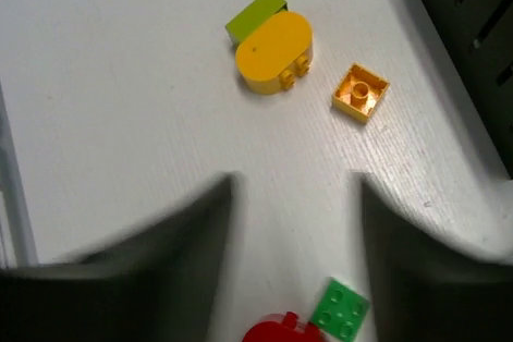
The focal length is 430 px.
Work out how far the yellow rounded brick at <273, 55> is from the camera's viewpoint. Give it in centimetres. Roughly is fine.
Estimated at 32 cm.
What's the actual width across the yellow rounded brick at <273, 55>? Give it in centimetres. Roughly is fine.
Roughly 6 cm.
